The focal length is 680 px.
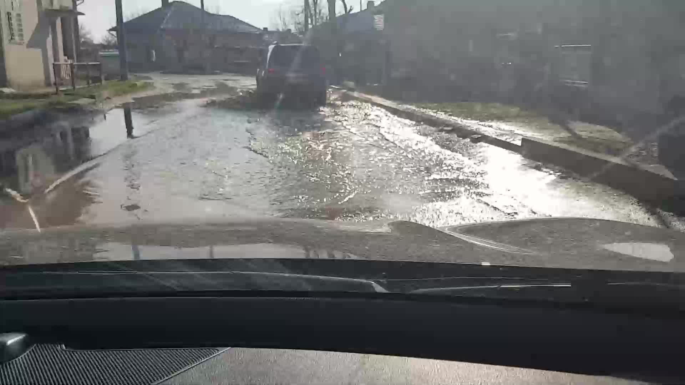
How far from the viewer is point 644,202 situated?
7773 mm

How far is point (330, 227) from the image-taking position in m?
3.94

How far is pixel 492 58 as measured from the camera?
1034 inches

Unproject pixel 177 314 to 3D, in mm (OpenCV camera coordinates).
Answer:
(-575, 425, 2357)

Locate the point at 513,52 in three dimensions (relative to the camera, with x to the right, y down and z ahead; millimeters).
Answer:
(6016, -4924, 23844)

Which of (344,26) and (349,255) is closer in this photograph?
(349,255)

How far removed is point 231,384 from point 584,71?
1806 cm

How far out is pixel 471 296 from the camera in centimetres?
241

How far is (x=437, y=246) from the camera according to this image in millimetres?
3268

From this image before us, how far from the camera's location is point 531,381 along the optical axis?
2035mm

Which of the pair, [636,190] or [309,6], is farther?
[309,6]

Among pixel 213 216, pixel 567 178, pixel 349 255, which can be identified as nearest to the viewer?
pixel 349 255

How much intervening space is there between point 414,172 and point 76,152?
19.1 ft

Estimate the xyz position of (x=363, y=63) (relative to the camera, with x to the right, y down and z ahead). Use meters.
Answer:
(1.25, -7.90, 41.41)

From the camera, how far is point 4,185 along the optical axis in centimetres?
836

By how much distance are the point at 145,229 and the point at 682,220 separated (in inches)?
217

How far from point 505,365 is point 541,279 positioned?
57 centimetres

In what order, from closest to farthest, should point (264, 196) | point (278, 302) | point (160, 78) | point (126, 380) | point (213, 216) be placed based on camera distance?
point (126, 380)
point (278, 302)
point (213, 216)
point (264, 196)
point (160, 78)

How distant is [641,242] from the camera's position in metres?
3.40

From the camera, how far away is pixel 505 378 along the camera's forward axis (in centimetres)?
205

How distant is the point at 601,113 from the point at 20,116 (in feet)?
46.3

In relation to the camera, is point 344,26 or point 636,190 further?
point 344,26

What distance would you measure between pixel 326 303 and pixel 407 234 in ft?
4.61
